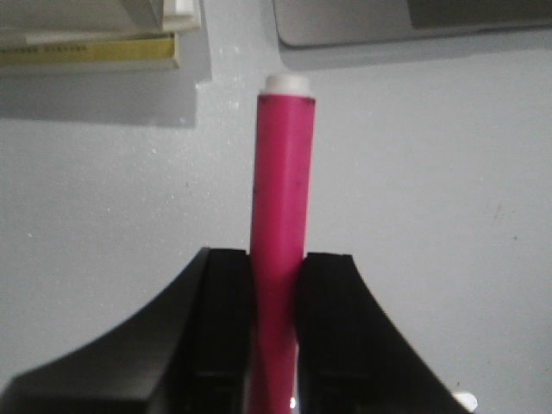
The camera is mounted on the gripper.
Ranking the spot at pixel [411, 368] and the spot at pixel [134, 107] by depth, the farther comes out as the spot at pixel [134, 107].
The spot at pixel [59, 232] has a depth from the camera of 23.8 centimeters.
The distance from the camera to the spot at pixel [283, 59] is 26.9 centimeters.
